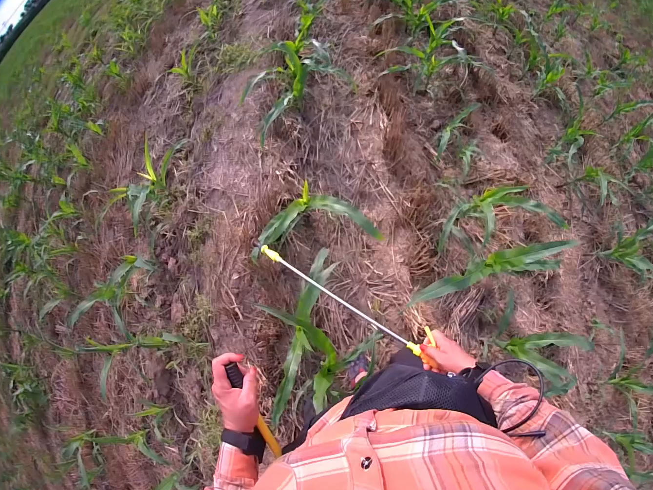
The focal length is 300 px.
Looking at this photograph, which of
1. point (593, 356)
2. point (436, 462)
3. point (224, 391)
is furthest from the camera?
point (593, 356)

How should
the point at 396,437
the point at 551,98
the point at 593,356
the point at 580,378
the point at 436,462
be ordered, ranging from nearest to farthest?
1. the point at 436,462
2. the point at 396,437
3. the point at 580,378
4. the point at 593,356
5. the point at 551,98

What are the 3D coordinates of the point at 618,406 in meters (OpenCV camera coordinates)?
(1.656, 0.942, 0.901)

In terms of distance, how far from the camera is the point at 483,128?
1356mm

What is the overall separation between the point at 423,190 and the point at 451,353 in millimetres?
817

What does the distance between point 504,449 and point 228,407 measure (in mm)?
347

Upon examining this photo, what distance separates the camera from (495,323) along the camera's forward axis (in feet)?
3.65

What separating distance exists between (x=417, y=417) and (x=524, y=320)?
1043mm

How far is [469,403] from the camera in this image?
1.059 feet

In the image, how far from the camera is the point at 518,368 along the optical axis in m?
0.99

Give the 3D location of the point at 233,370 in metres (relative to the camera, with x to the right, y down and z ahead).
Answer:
(-0.141, 0.177, 0.394)

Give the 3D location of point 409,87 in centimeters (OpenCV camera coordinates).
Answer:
(42.8, -88.7, 146.0)

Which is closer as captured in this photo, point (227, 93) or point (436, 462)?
point (436, 462)

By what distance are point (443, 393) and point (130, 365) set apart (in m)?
1.65

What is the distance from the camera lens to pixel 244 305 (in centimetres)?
120.1

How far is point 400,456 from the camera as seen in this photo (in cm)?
20.2

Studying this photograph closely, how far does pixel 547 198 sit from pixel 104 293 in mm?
2207

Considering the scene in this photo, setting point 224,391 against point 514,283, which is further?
point 514,283

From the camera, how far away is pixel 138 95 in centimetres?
167.9

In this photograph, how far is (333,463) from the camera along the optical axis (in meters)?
0.21

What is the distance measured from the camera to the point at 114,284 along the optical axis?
1075mm

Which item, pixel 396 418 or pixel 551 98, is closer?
pixel 396 418

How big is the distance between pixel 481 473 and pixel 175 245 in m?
1.61
